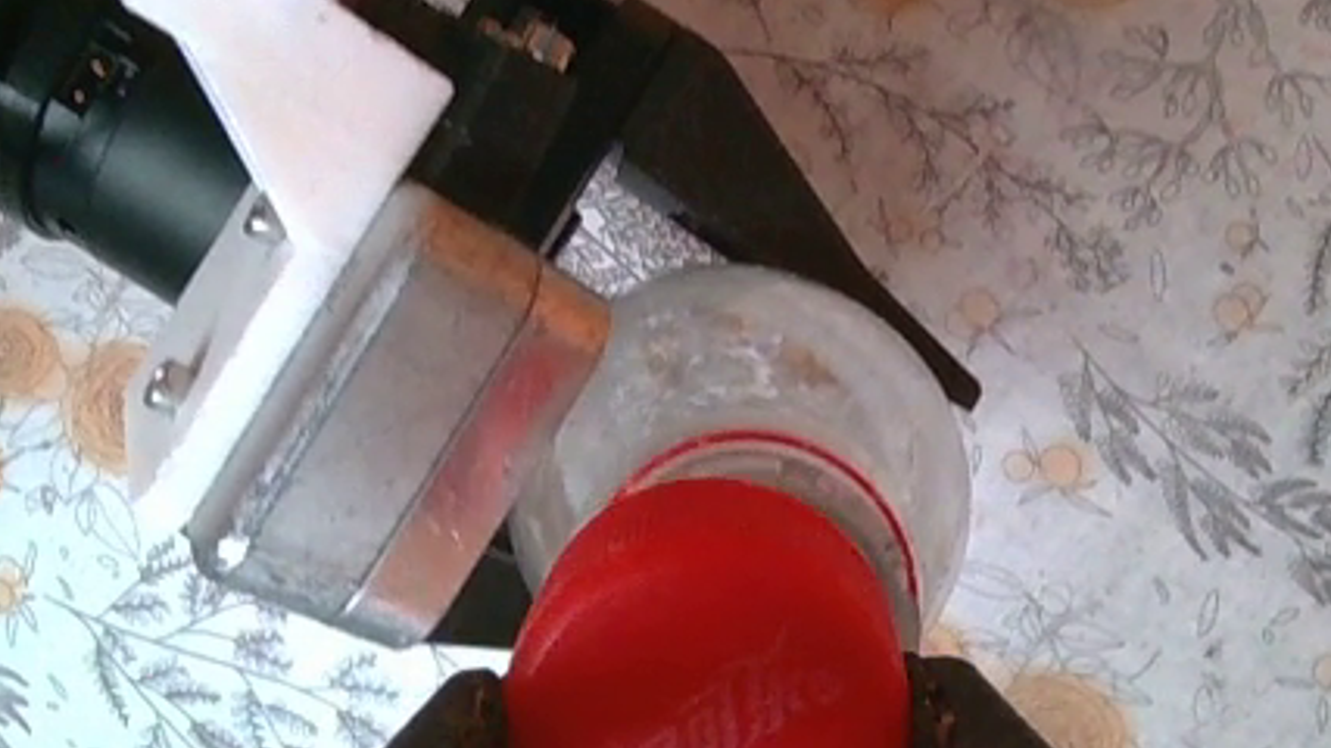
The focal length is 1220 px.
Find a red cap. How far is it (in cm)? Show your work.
Pixel: (709, 696)
Edge pixels: (509, 702), (908, 702)
Size in pixels = 908 − 509 = 399 px
Real size ≈ 2.9 cm
Depth = focal length × real size ÷ size in pixels = 1220 × 2.9 ÷ 399 = 8.9 cm
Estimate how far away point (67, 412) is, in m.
0.36
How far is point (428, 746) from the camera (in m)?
0.08
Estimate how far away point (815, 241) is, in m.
0.18
